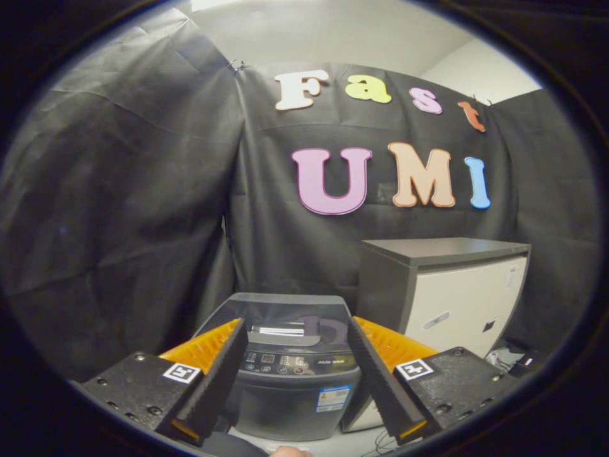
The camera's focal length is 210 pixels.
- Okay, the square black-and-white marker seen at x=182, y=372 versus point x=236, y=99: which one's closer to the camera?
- the square black-and-white marker seen at x=182, y=372
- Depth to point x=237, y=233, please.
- 0.452 metres
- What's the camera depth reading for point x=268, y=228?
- 0.447 metres
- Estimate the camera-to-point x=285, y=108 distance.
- 0.416 metres
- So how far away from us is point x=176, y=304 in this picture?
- 0.392 metres
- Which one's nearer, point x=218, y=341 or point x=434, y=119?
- point x=218, y=341
